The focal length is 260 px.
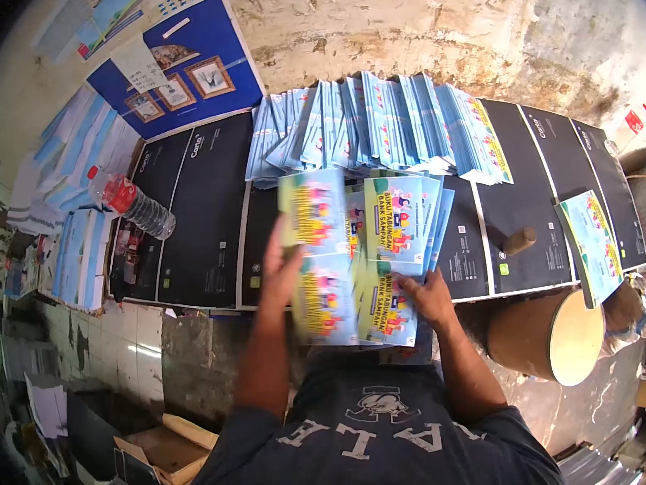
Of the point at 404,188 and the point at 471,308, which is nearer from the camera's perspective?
the point at 404,188

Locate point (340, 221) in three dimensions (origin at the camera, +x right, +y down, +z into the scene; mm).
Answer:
(29, -36, 430)

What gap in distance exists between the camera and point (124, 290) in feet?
2.028

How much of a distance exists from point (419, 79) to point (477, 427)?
2.653ft

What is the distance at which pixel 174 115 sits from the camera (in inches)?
28.41

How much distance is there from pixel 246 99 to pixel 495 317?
141.8 centimetres

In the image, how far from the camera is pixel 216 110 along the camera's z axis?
73.3cm

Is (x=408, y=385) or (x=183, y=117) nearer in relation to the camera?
(x=408, y=385)

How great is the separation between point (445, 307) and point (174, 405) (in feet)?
6.100

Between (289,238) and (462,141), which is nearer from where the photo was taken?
(289,238)

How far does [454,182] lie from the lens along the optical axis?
0.551 metres

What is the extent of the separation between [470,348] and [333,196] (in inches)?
13.78

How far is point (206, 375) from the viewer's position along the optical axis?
1.278 metres

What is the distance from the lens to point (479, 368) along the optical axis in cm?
32.1

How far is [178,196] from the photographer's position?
27.19 inches

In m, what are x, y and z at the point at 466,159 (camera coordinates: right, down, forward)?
(0.330, -0.195, 0.497)

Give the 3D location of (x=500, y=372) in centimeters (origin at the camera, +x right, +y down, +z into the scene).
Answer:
(93.1, 69.2, 96.9)

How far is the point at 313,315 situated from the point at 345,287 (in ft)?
0.237

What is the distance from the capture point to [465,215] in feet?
1.713

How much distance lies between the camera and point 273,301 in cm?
41.0

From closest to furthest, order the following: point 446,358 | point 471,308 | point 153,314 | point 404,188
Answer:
point 446,358 → point 404,188 → point 471,308 → point 153,314

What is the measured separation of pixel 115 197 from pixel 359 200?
560 millimetres

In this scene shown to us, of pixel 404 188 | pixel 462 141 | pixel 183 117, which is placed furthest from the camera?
pixel 183 117
